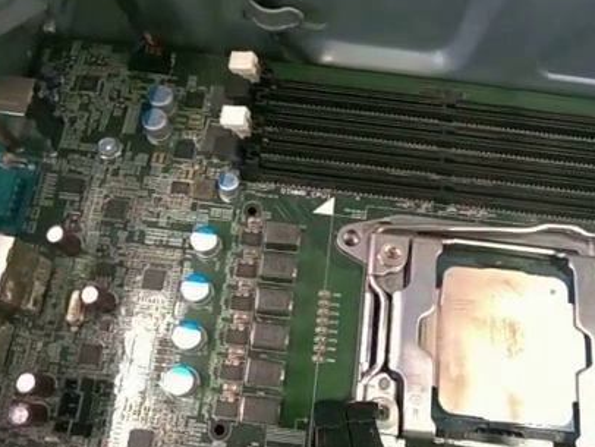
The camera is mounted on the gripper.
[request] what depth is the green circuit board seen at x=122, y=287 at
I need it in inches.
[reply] 7.0in.
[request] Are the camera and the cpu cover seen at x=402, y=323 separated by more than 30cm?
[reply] No.
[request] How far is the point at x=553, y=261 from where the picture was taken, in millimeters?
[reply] 179mm.
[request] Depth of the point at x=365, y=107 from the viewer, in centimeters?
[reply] 19.5cm.
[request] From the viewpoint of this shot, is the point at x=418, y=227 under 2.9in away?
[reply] No.
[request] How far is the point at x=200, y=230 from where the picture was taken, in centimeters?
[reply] 17.5cm.
